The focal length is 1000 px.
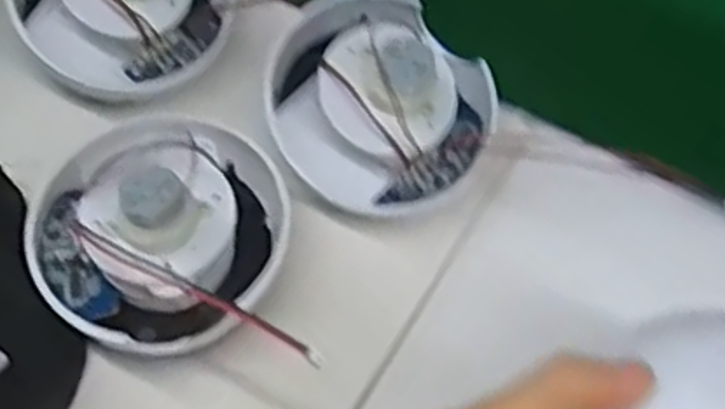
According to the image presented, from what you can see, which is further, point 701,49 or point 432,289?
point 701,49

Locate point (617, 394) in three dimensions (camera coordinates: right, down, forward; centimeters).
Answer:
(8.3, 6.1, 32.9)

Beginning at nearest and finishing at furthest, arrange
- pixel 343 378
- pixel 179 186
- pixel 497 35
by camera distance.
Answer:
pixel 179 186
pixel 343 378
pixel 497 35

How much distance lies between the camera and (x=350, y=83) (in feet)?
1.470

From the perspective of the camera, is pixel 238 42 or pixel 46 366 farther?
pixel 238 42

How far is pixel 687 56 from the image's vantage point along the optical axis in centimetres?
60.2

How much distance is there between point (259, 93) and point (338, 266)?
3.39 inches

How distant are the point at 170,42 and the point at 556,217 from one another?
201mm

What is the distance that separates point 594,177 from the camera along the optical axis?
0.462 meters

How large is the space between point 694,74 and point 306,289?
30.0 centimetres

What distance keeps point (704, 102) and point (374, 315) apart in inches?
11.15

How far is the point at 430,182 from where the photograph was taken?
46.1 centimetres

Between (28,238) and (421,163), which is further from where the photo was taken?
(421,163)

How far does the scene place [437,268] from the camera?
458 mm

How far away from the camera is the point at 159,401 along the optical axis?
0.414 m

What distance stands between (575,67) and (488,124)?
160 mm

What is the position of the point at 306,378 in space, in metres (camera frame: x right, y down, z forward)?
(-0.023, 0.073, 0.426)

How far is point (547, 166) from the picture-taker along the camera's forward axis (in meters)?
0.462

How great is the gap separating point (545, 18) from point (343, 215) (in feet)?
0.706

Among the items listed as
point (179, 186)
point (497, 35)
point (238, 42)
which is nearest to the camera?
point (179, 186)

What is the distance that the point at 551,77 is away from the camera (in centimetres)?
60.6

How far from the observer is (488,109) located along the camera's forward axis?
1.548ft

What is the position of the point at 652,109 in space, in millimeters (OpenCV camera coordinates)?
(178, -59, 610)
